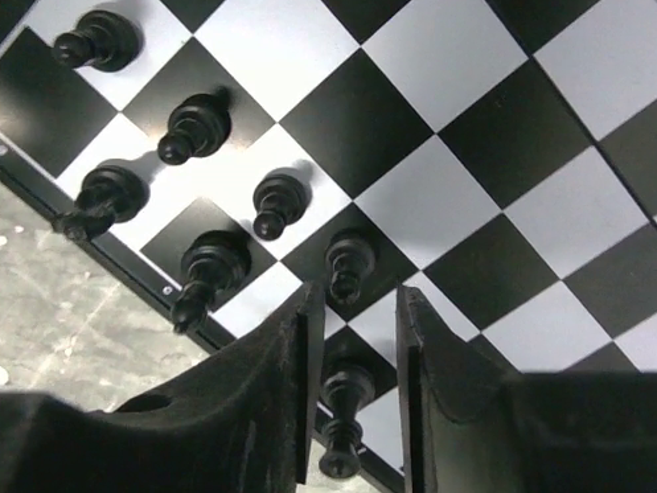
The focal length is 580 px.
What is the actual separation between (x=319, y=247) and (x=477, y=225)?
4.9cm

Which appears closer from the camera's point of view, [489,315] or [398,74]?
[398,74]

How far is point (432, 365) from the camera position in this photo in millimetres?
91

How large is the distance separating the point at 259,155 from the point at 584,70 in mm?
93

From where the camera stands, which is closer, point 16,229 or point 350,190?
point 350,190

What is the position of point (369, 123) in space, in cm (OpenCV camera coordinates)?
(1.2, -3.4, 15.9)

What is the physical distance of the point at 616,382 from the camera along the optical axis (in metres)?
0.034

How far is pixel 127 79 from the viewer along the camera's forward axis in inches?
6.35

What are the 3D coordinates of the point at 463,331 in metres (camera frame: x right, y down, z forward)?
(0.045, 0.028, 0.189)

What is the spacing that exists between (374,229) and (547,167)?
0.054 meters

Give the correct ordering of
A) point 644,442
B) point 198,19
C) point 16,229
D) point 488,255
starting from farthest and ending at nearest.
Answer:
1. point 16,229
2. point 488,255
3. point 198,19
4. point 644,442

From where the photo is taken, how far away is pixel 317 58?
0.153 meters

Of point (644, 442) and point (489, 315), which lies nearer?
point (644, 442)

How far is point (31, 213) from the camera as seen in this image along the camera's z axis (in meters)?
0.204

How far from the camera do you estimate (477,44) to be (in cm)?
14.6

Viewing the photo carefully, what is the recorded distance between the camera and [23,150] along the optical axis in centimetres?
17.5

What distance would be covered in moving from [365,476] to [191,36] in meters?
0.172

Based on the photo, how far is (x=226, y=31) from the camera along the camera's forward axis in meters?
0.152

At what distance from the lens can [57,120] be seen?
0.169m

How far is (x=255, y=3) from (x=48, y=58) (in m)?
0.060

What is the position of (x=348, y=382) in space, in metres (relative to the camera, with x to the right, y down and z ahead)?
(0.007, 0.045, 0.194)

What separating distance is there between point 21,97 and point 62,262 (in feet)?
0.218

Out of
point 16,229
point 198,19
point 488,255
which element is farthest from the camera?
point 16,229
